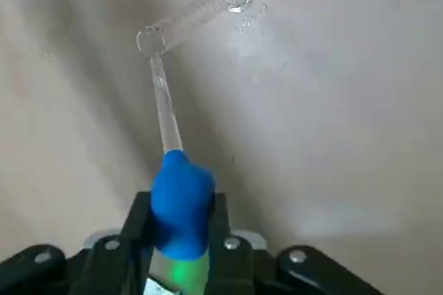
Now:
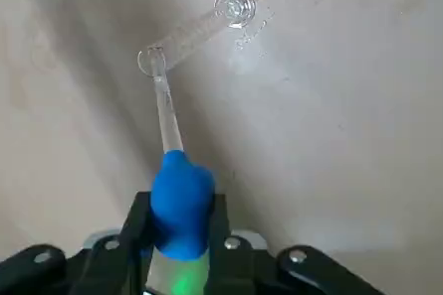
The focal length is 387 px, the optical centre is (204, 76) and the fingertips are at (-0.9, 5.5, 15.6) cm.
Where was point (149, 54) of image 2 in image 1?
[148, 35]
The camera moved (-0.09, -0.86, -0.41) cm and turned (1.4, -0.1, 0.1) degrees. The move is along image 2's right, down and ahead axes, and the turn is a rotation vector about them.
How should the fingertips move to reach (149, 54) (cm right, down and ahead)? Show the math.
Match in image 1: (148, 35)
Lens distortion: small
Corrected for the turn = (148, 35) rotated by (-1.4, 0.1, -0.1) degrees = (149, 45)
Shift in y = 45 − 54 = -9 px, too small to triangulate
Depth ≈ 36.0 cm
Right of the camera = (x − centre x) × depth / focal length = (149 − 204) × 36.0 / 387 = -5.1 cm
Down from the camera = (y − centre y) × depth / focal length = (54 − 76) × 36.0 / 387 = -2.0 cm
Offset = (right, down, depth) − fingertips = (-5.1, -2.0, 36.0) − (-0.9, 5.5, 15.6) = (-4.2, -7.5, 20.4) cm
If I closed now, would that point be between the fingertips? no
